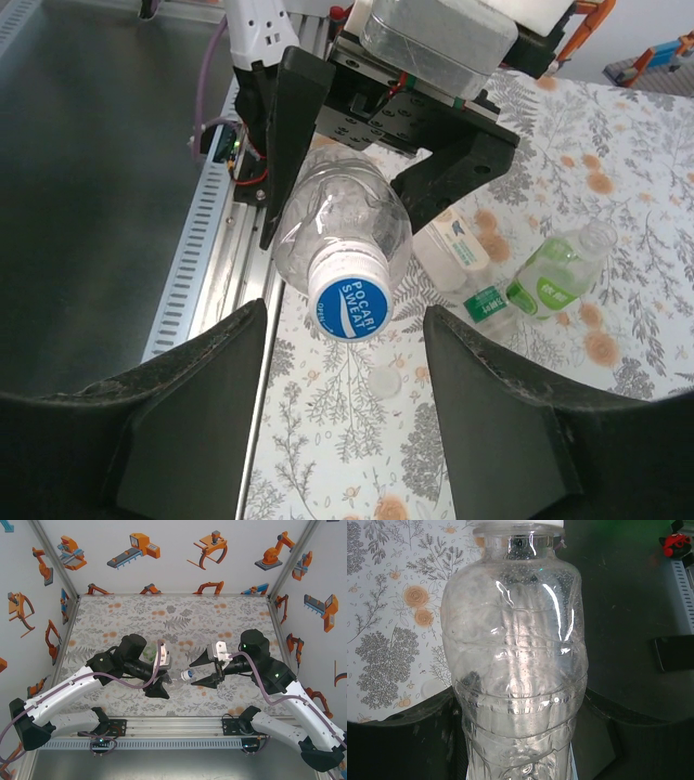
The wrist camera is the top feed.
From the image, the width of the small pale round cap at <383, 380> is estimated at 1.4 inches.
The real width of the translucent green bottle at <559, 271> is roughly 2.5 inches.
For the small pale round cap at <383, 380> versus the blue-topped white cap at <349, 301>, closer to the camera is the blue-topped white cap.
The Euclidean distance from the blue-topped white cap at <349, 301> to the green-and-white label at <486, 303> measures 14.0 inches.
